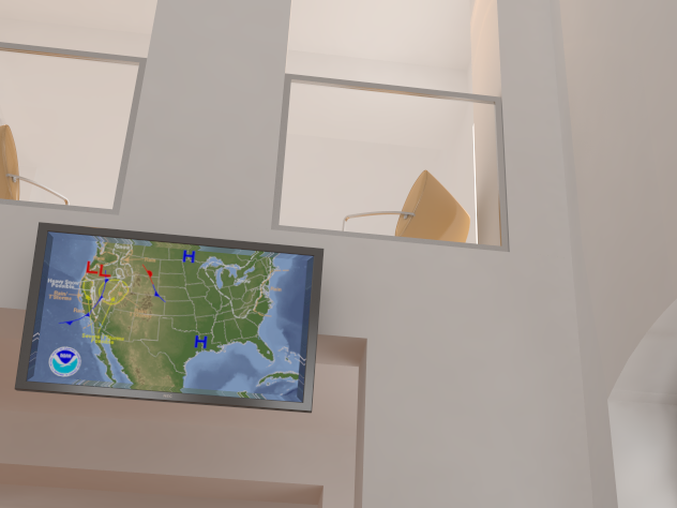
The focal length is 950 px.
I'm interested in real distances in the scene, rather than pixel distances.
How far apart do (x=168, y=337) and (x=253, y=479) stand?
104 inches

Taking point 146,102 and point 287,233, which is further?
point 146,102

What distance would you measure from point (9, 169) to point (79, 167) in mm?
365

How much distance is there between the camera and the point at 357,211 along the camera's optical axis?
17.2 ft

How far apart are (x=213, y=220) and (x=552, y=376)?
1.95 metres

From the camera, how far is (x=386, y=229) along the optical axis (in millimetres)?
5207

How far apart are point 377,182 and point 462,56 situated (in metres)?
3.79

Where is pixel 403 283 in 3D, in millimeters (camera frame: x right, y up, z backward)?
(343, -157, -5013)

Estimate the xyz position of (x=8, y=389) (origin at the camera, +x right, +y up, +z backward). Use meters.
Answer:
(-2.30, -0.94, -6.61)

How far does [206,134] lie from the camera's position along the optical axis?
5.38 meters

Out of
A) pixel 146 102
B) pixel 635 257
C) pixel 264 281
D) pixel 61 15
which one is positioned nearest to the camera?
pixel 635 257

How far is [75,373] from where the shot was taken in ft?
14.7

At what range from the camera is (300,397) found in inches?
179

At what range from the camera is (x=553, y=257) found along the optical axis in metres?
5.20

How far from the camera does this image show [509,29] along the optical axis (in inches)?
239

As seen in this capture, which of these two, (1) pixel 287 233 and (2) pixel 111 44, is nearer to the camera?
(1) pixel 287 233

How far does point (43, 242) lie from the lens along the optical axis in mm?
4626

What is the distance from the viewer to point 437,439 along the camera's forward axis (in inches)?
180

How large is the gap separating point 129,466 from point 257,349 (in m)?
2.73

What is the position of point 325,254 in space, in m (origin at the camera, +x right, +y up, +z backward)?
(-0.07, 0.00, -5.06)

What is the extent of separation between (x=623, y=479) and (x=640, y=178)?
4.51 feet

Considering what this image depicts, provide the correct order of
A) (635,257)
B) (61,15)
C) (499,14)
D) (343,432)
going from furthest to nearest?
(61,15) > (343,432) > (499,14) > (635,257)

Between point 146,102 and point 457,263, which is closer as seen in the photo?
point 457,263
